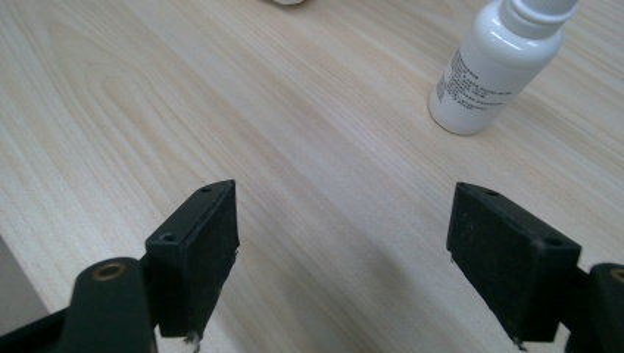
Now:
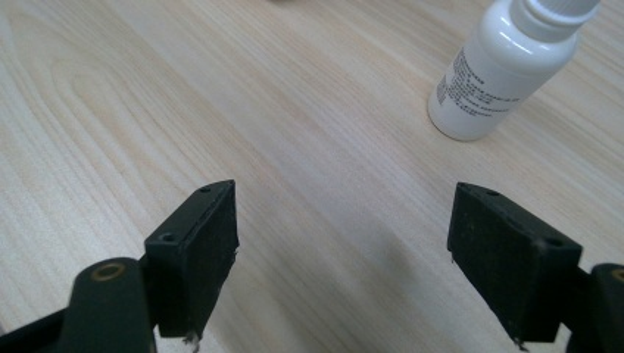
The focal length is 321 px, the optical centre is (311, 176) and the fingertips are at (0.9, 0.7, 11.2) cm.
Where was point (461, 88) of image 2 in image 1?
[458, 84]
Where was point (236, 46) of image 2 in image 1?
[251, 50]
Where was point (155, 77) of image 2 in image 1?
[177, 78]
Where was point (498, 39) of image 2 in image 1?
[489, 38]
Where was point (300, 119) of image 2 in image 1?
[310, 116]
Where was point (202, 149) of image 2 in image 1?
[220, 142]
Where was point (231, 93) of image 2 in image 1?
[247, 92]
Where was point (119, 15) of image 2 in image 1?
[145, 24]
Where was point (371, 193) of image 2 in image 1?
[376, 182]
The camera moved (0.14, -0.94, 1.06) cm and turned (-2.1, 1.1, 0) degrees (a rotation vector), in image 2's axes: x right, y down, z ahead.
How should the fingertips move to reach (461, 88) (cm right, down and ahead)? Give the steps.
In image 1: (458, 84)
Lens distortion: small
With the camera's turn undone = (458, 84) rotated by (2.1, -1.1, 0) degrees = (452, 72)
Parallax in y = 72 - 88 = -16 px
Pixels from centre = 72 - 176 = -104 px
Depth = (focal length * move down - pixels from centre * move ahead) / parallax = (321 * (-0.94) - (-104) * 1.06) / (-16) = (-301.74 - (-110.24)) / (-16) = -191.5 / (-16) = 12.0 cm
Right of the camera = (x - centre x) * depth / focal length = (461 - 311) * 12.0 / 321 = 5.6 cm
Down from the camera = (y - centre y) * depth / focal length = (88 - 176) * 12.0 / 321 = -3.3 cm
Offset = (right, down, depth) - fingertips = (5.6, -3.3, 12.0) - (0.9, 0.7, 11.2) = (4.7, -4.0, 0.8) cm
Between the fingers? no
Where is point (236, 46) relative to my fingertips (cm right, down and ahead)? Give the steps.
In image 1: (251, 50)
Lens distortion: small
With the camera's turn undone = (251, 50) rotated by (2.1, -1.1, 0) degrees = (244, 36)
Parallax in y = 36 - 46 = -10 px
Pixels from centre = 36 - 176 = -140 px
Depth = (focal length * move down - pixels from centre * move ahead) / parallax = (321 * (-0.94) - (-140) * 1.06) / (-10) = (-301.74 - (-148.4)) / (-10) = -153.34 / (-10) = 15.3 cm
Right of the camera = (x - centre x) * depth / focal length = (236 - 311) * 15.3 / 321 = -3.6 cm
Down from the camera = (y - centre y) * depth / focal length = (46 - 176) * 15.3 / 321 = -6.2 cm
Offset = (right, down, depth) - fingertips = (-3.6, -6.2, 15.3) - (0.9, 0.7, 11.2) = (-4.5, -6.9, 4.1) cm
Between the fingers? no
